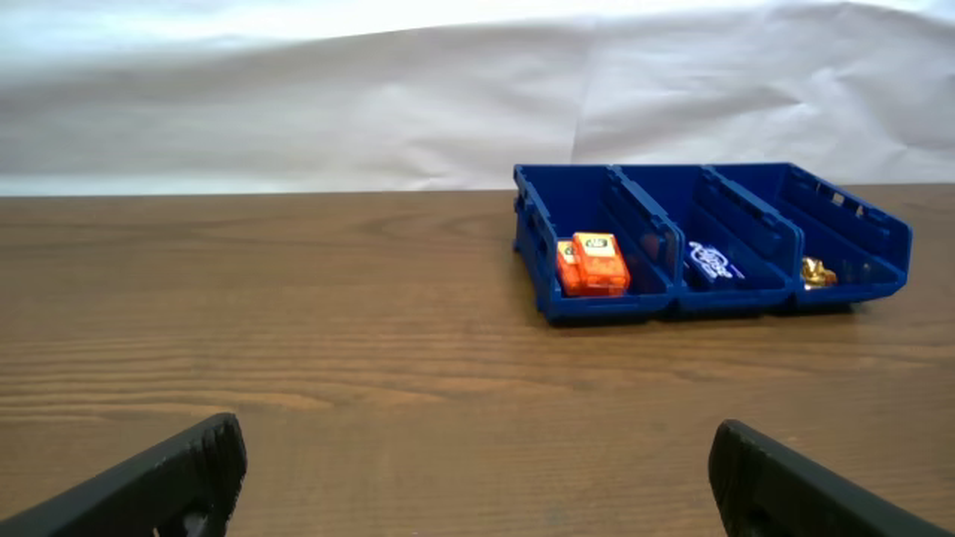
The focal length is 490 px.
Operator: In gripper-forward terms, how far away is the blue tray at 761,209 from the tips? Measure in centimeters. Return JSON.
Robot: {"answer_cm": 32.1}
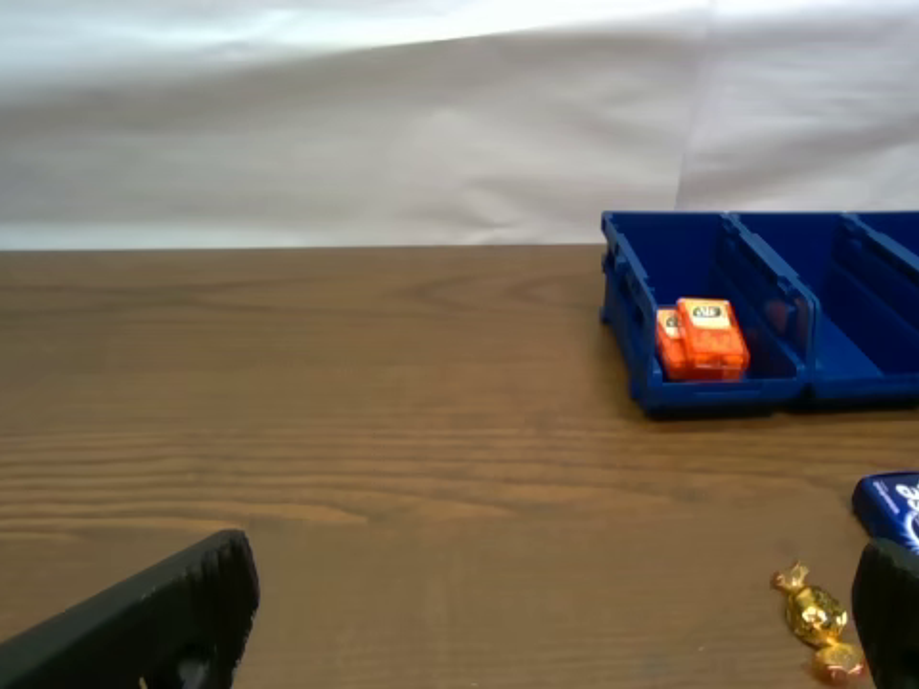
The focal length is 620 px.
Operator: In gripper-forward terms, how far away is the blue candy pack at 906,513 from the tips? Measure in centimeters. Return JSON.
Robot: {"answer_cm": 17.2}
